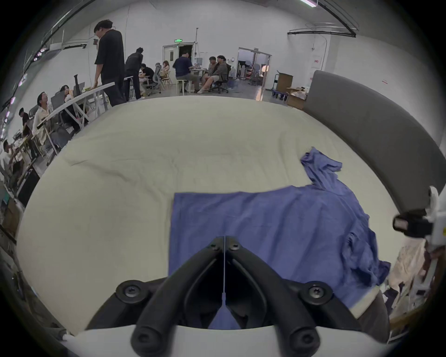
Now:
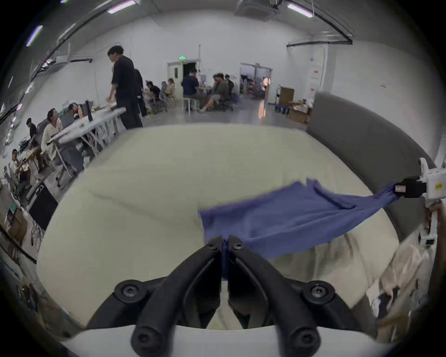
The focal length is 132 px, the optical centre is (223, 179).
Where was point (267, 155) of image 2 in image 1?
[261, 121]
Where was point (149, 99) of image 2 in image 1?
[143, 81]
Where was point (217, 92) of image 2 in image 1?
[215, 73]
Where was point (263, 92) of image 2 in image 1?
[261, 78]
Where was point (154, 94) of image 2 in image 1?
[148, 76]
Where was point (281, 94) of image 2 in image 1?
[279, 80]
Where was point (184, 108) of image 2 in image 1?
[178, 91]
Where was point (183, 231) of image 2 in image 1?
[149, 190]
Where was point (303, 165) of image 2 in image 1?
[302, 134]
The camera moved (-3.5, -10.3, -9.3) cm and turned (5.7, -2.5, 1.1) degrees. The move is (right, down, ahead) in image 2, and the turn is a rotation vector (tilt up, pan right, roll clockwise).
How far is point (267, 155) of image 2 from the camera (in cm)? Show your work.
Same point in image 1: (261, 121)
Lens distortion: too large to triangulate
Estimated depth: about 75.8 cm
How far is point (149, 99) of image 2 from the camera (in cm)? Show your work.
Same point in image 1: (143, 81)
Lens distortion: too large to triangulate
Estimated depth: about 327.2 cm
